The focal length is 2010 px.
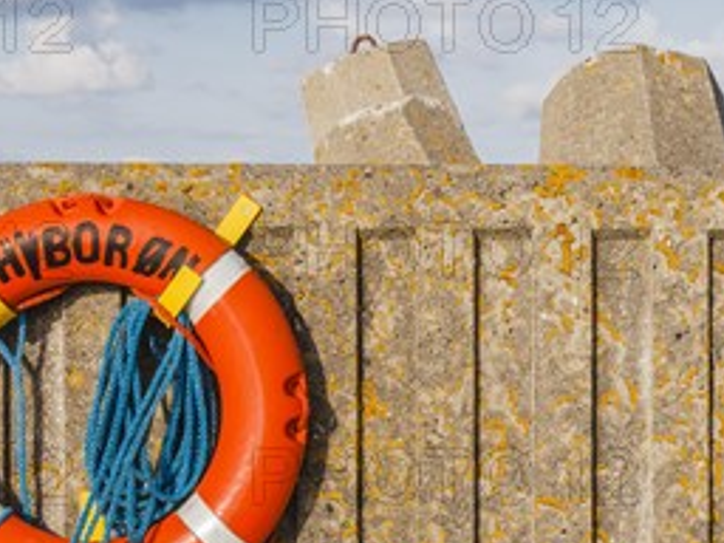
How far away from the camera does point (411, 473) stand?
4265 millimetres

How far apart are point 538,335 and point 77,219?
3.24 feet

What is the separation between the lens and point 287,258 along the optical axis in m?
4.26

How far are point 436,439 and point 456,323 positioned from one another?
250 millimetres

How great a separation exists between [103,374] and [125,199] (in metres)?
0.37

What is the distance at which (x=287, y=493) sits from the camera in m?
4.17

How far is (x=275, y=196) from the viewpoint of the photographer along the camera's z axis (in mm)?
4266

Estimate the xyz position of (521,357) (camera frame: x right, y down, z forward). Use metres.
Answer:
(0.34, 0.18, 4.25)

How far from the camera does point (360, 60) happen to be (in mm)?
5172

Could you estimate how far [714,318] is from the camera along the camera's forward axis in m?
4.23

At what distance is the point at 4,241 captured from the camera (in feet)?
13.7

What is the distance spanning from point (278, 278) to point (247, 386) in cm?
25

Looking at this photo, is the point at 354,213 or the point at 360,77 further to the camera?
the point at 360,77

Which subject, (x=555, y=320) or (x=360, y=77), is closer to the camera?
(x=555, y=320)

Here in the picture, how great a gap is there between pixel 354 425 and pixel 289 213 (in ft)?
1.54

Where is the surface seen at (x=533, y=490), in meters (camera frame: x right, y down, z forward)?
(0.36, 0.47, 4.26)

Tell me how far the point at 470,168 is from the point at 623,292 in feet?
1.37

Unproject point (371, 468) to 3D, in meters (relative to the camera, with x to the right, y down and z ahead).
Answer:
(0.02, 0.42, 4.27)

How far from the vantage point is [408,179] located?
4264 mm

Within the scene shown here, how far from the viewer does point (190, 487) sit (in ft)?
13.9

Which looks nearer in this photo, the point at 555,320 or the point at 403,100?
the point at 555,320
